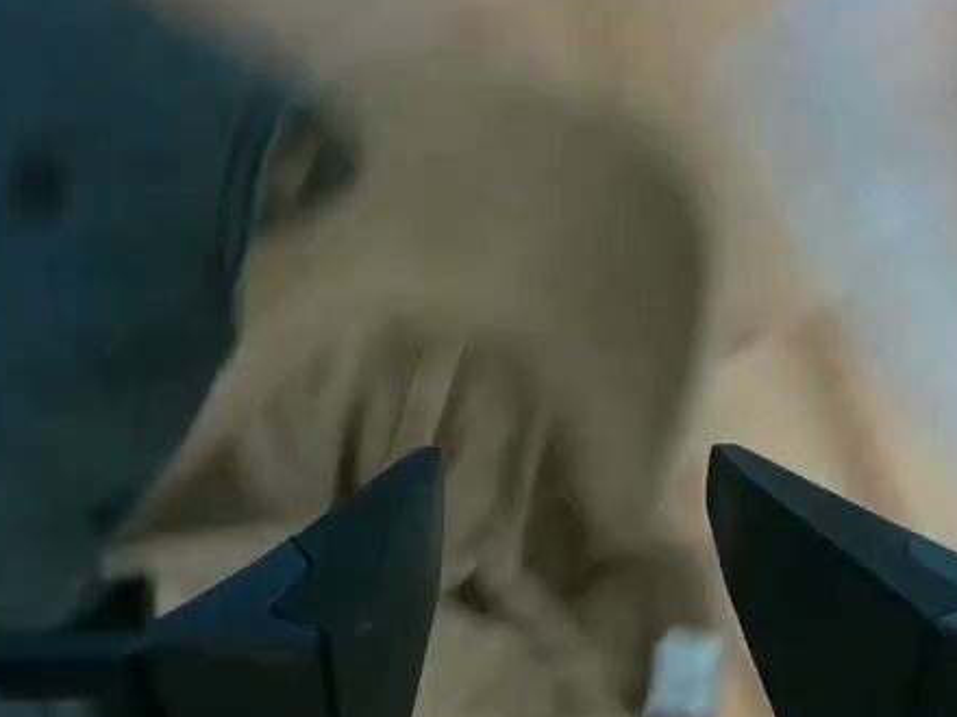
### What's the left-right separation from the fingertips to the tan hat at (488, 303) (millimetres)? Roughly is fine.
Close to 25 mm to the left.

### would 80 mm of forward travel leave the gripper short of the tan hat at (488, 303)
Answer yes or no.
Yes

